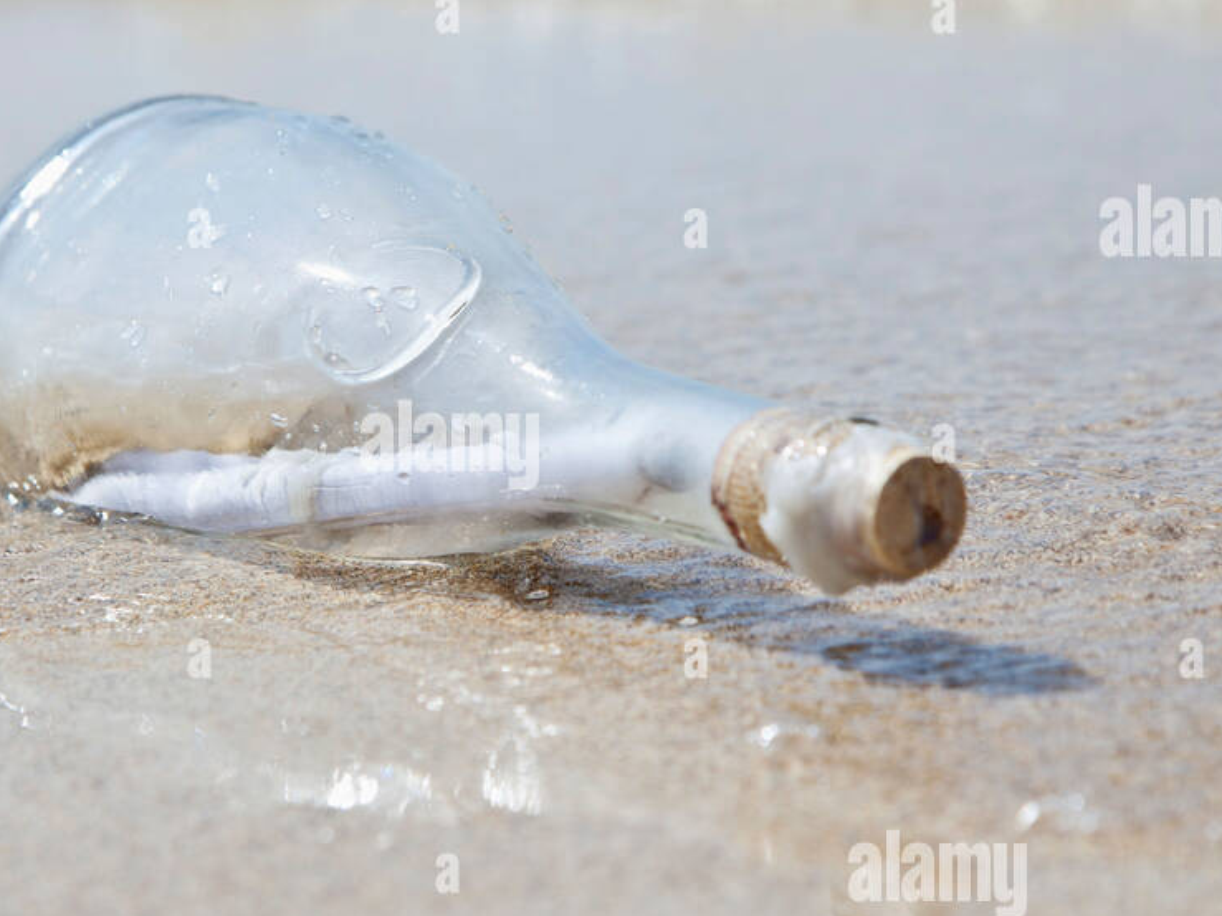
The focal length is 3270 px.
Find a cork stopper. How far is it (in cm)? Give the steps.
Pixel: (837, 498)
Edge pixels: (713, 468), (963, 528)
Span in the image = √((963 − 713)² + (528 − 468)²) = 257 px
True span ≈ 4.1 cm
Distance = focal length × true span ÷ span in the image = 3270 × 4.1 ÷ 257 = 52.2 cm
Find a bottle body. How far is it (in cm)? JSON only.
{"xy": [305, 348], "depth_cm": 60.0}
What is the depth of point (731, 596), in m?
0.597
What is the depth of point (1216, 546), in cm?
60.8
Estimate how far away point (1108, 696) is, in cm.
54.9
